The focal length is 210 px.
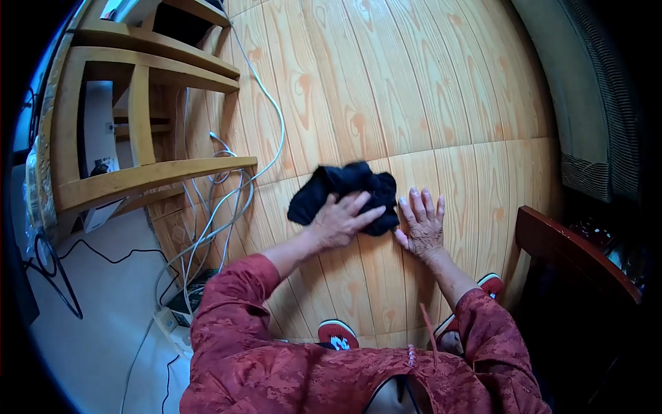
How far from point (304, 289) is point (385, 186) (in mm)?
341

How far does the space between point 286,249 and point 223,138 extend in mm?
321

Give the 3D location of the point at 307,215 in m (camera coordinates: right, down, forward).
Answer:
(-0.052, 0.019, 0.464)

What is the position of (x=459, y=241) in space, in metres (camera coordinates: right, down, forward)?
(0.310, 0.085, 0.443)

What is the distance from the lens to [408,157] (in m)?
0.41

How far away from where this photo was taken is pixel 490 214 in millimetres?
413

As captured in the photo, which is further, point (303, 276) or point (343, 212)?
point (303, 276)

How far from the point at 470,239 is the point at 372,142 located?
0.34 meters

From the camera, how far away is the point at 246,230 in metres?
0.52

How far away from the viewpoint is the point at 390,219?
16.98 inches

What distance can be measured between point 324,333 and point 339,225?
344 millimetres

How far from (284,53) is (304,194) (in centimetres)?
33.6

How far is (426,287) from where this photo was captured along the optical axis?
1.595ft

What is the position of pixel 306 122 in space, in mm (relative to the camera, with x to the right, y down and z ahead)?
(-53, -177, 423)

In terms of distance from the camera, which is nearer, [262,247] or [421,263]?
[421,263]

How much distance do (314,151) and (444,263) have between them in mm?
361

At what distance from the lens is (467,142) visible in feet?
1.25

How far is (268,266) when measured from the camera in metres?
0.35

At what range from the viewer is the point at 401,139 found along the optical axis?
405mm

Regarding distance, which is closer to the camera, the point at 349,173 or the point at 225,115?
the point at 349,173

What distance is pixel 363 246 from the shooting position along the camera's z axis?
0.48m
